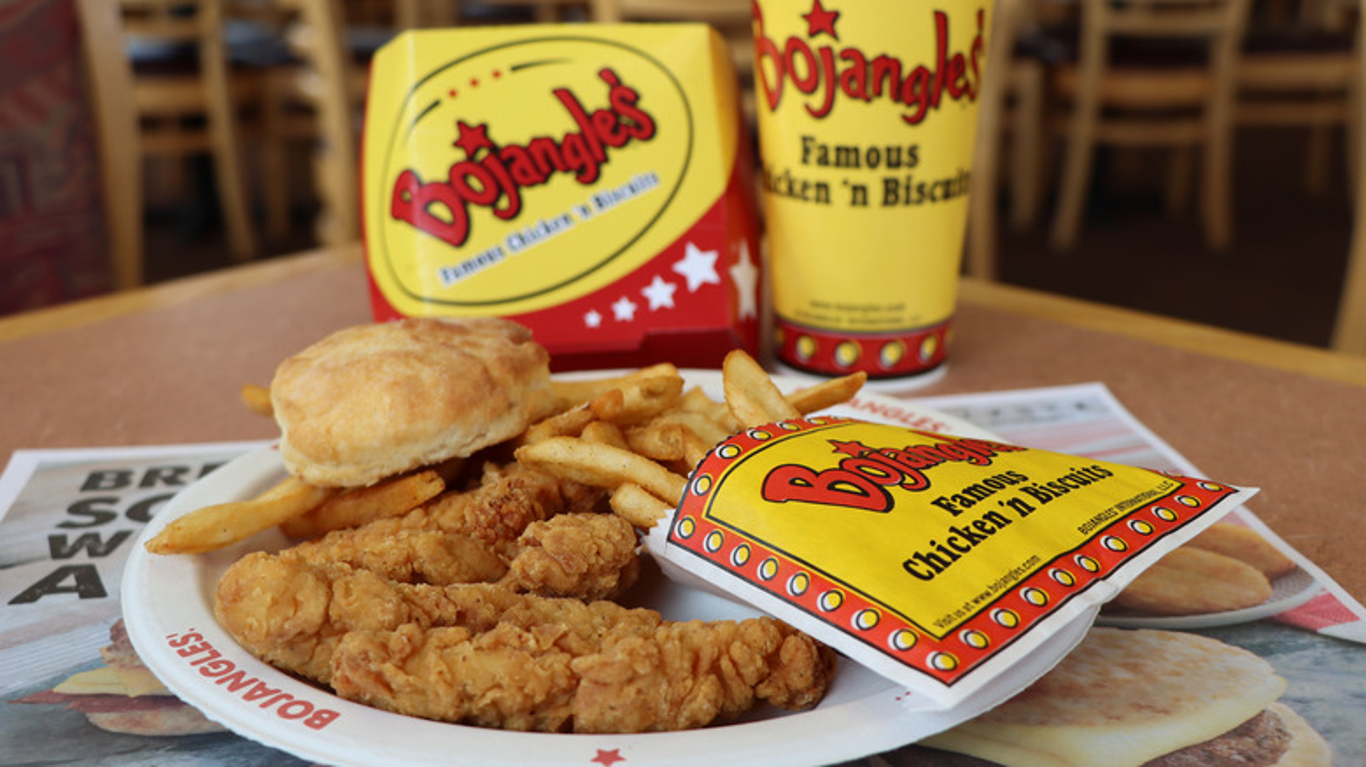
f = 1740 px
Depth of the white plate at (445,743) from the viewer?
16.2 in
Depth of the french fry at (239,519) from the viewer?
20.0 in
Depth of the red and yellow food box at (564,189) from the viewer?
26.4 in
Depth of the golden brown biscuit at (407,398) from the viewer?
20.2 in
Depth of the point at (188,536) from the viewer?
19.4 in
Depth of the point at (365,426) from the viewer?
20.2 in
